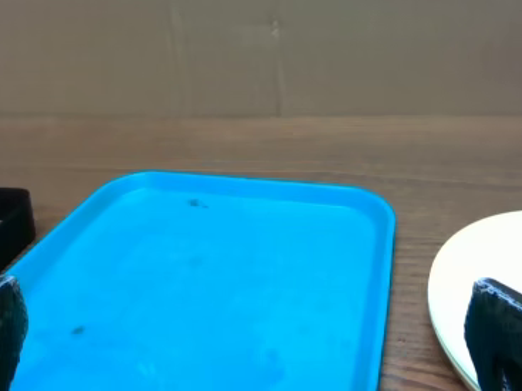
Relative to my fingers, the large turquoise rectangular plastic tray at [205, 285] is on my left.
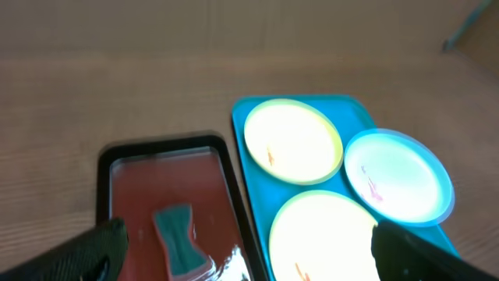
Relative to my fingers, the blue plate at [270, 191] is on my right.
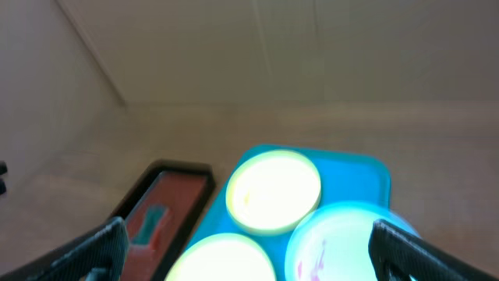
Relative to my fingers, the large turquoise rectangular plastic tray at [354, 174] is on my right.
